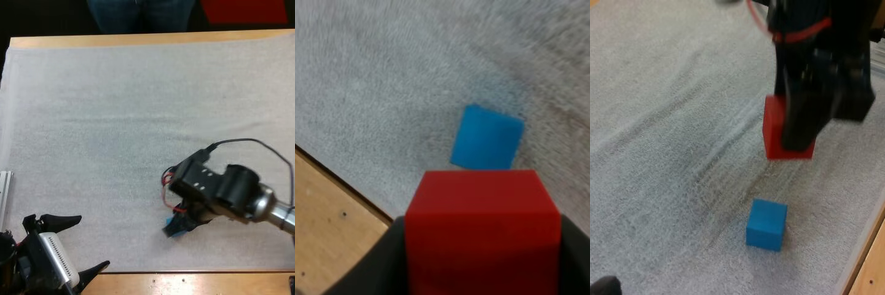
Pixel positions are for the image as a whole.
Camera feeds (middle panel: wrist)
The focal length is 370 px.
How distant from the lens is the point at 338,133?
31.8 centimetres

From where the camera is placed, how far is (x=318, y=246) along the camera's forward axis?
33.8 centimetres

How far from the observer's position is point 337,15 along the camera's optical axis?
0.989ft

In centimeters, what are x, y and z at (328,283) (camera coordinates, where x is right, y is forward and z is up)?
(-10.2, 34.0, -12.2)

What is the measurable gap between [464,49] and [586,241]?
21.3 cm

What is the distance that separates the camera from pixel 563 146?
28.0cm

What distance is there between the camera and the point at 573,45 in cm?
26.8

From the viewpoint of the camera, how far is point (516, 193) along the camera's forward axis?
11.6cm

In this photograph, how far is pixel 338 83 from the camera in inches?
12.24

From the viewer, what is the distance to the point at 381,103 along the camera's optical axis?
1.004 ft

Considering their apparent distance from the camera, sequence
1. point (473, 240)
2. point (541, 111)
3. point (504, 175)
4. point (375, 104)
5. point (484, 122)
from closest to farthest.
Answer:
1. point (473, 240)
2. point (504, 175)
3. point (484, 122)
4. point (541, 111)
5. point (375, 104)

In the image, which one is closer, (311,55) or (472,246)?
(472,246)

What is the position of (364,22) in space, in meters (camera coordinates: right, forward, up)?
(-0.061, 0.298, 0.097)

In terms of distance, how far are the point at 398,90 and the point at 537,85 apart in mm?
108

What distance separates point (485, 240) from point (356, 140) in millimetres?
233

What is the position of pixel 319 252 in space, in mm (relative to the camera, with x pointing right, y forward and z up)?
(-109, 338, -93)

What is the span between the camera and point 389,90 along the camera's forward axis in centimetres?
30.3

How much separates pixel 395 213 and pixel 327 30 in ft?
0.516

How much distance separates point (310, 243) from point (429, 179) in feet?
0.813

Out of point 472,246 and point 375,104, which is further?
point 375,104

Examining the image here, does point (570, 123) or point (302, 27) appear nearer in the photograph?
point (570, 123)

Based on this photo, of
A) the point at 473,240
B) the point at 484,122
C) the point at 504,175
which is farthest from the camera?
the point at 484,122

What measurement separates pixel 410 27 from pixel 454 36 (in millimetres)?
35
